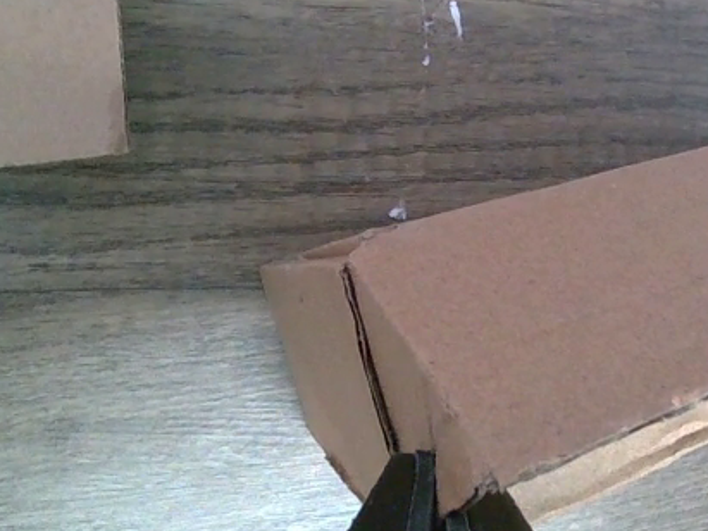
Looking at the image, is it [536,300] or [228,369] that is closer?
[536,300]

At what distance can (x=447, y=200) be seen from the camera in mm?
206

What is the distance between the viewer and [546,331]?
9.6cm

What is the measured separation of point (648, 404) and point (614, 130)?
0.159 m

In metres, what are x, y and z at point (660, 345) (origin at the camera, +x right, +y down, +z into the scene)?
(0.043, 0.011, 0.091)

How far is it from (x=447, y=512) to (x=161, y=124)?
14.2 cm

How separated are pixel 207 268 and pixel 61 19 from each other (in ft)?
0.229

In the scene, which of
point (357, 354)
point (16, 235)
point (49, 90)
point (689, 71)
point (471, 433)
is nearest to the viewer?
point (471, 433)

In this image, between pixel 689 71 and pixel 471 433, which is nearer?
pixel 471 433

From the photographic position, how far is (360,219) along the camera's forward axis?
0.655 ft

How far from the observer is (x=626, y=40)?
0.221 m

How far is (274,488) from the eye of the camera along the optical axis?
195 millimetres

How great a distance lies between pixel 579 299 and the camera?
10.0cm

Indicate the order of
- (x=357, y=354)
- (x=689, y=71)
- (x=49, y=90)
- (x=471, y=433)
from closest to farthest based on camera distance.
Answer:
1. (x=471, y=433)
2. (x=357, y=354)
3. (x=49, y=90)
4. (x=689, y=71)

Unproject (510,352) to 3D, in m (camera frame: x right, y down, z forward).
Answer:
(0.022, 0.012, 0.093)

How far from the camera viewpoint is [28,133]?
0.519 feet

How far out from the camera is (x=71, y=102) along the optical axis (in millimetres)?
154

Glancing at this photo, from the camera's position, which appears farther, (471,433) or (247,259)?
(247,259)

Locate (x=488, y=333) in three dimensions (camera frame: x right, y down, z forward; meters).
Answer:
(0.020, 0.010, 0.097)

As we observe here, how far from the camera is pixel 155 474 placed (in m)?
0.188

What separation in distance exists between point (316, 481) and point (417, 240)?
107 mm

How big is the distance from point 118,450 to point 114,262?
0.049 metres

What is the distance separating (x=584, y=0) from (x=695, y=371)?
16.9 cm
